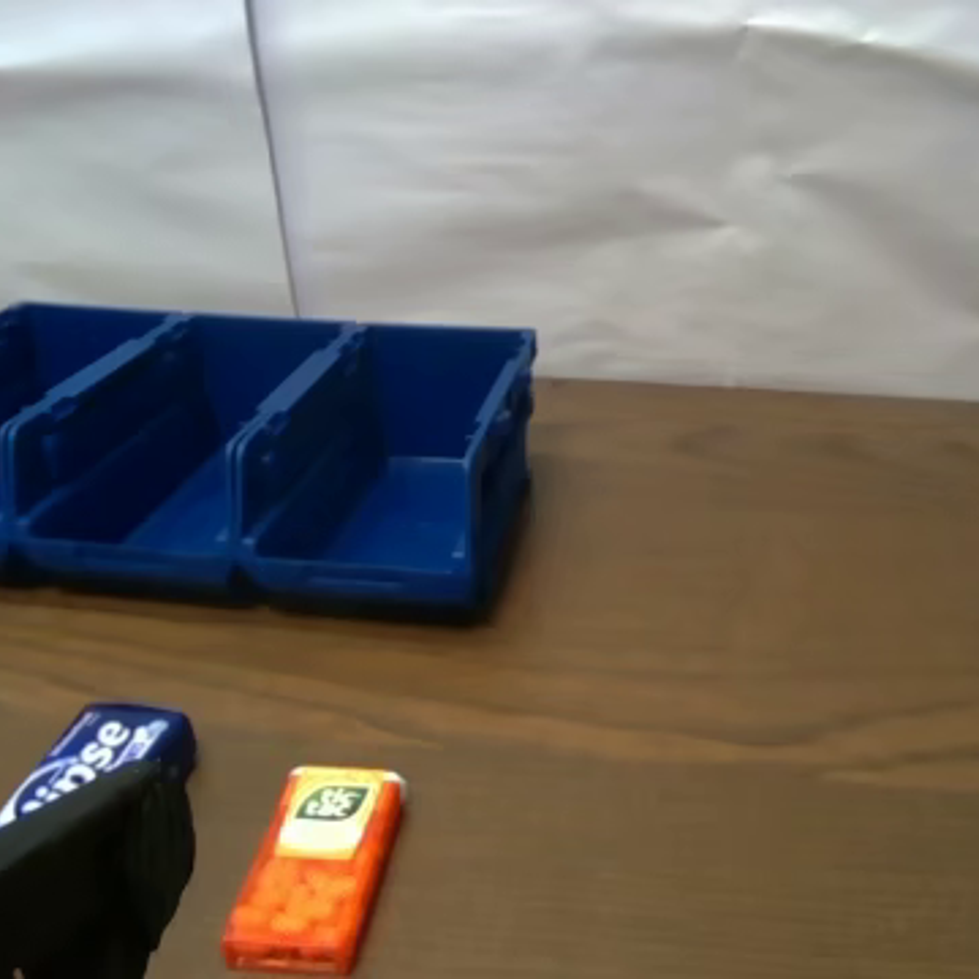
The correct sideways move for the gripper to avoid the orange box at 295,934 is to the right.
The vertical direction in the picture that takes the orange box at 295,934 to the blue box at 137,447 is up.
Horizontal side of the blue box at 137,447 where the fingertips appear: right
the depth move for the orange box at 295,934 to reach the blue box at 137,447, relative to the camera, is farther
